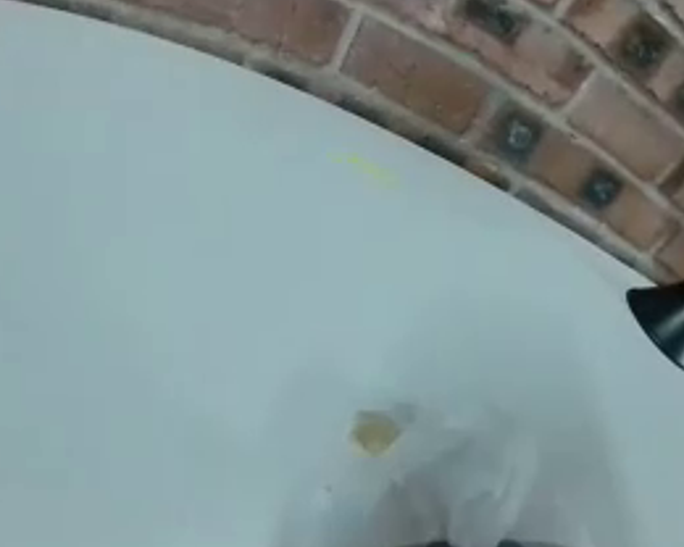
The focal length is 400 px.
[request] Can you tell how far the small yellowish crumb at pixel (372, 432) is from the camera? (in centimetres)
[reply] 12.7
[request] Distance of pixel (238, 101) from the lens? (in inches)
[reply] 10.5
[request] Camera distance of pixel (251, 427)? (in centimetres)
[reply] 11.2
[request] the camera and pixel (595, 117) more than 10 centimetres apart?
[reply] yes
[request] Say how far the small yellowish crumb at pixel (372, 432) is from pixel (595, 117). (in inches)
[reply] 12.6
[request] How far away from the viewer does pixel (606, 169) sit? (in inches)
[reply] 12.3
